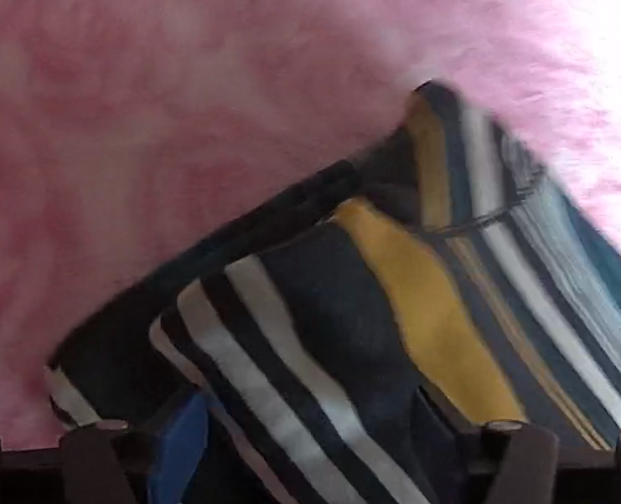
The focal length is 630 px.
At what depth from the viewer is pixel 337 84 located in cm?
32.7

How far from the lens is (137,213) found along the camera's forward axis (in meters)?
0.245

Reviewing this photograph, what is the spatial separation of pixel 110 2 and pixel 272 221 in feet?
0.461

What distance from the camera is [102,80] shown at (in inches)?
10.06

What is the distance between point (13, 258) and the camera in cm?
21.0

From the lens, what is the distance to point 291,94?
308 mm

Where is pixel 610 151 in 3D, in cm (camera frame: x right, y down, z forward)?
(23.6, -8.0, 45.3)

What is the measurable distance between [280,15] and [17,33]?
14.3cm

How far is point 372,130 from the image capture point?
0.328 metres

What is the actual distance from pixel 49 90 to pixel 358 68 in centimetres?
17.1

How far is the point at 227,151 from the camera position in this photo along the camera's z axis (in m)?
0.278

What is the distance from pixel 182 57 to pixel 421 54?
0.160m

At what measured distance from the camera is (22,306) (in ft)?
0.677

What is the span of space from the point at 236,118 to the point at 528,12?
30.9cm

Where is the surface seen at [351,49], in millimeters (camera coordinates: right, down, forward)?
(23, -114, 342)

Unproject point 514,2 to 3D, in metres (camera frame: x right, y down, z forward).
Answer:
(0.163, -0.202, 0.460)

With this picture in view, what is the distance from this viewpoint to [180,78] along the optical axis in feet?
0.911

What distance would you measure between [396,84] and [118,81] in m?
0.164
